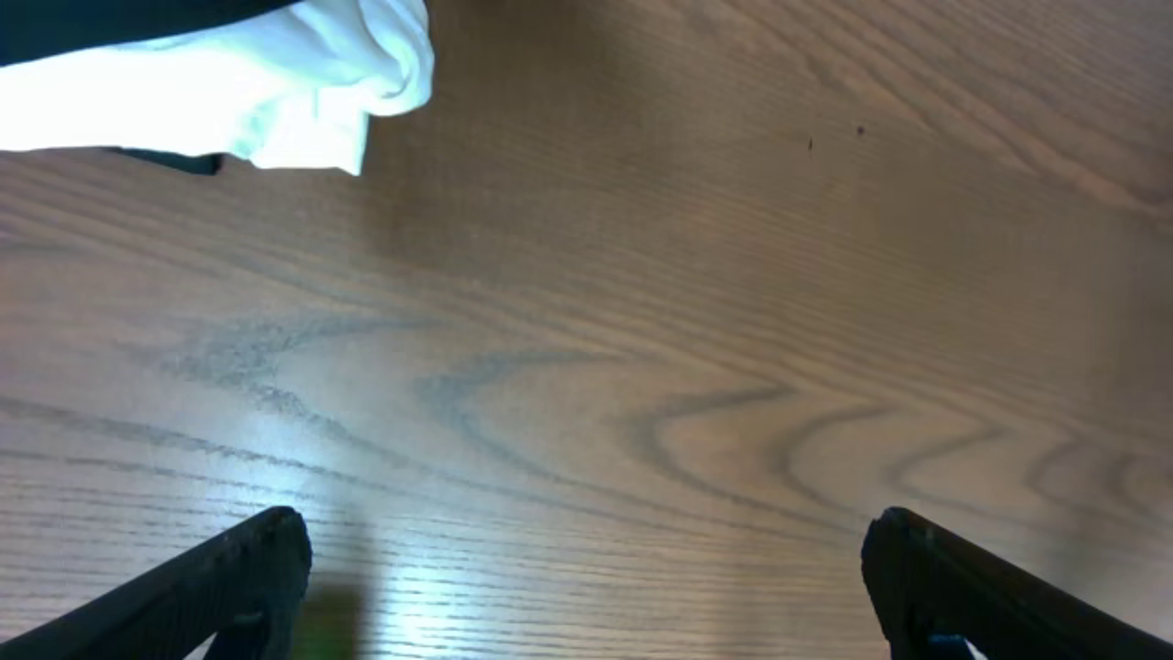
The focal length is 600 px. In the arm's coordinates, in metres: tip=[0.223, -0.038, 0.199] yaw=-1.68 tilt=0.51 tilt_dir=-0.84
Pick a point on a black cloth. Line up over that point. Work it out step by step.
Black cloth: at (70, 30)
Spot straight below the gripper: (438, 361)
Offset right in the picture ≈ -0.112 m
Offset up in the picture ≈ 0.112 m
Picture right, in the arm's axes = (cos(yaw), sin(yaw)) = (cos(-1.68), sin(-1.68)) = (-0.109, -0.994)
Picture up, in the arm's axes = (-sin(yaw), cos(yaw)) = (0.994, -0.109)
Move = offset right × picture right + offset up × picture up = -0.112 × (-0.109, -0.994) + 0.112 × (0.994, -0.109) = (0.124, 0.099) m
New position = tip + move = (0.223, -0.038) + (0.124, 0.099) = (0.347, 0.061) m
Length of the move = √(0.124² + 0.099²) = 0.159 m
Lined up to begin with (within 0.02 m)? 0.159 ≥ 0.02, so no
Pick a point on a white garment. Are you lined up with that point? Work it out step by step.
White garment: at (263, 90)
Spot straight below the gripper: (438, 361)
Offset right in the picture ≈ -0.066 m
Offset up in the picture ≈ 0.107 m
Picture right, in the arm's axes = (cos(yaw), sin(yaw)) = (cos(-1.68), sin(-1.68)) = (-0.109, -0.994)
Picture up, in the arm's axes = (-sin(yaw), cos(yaw)) = (0.994, -0.109)
Move = offset right × picture right + offset up × picture up = -0.066 × (-0.109, -0.994) + 0.107 × (0.994, -0.109) = (0.114, 0.054) m
New position = tip + move = (0.223, -0.038) + (0.114, 0.054) = (0.337, 0.016) m
Length of the move = √(0.114² + 0.054²) = 0.126 m
Lined up (within 0.02 m)? 0.126 ≥ 0.02, so no
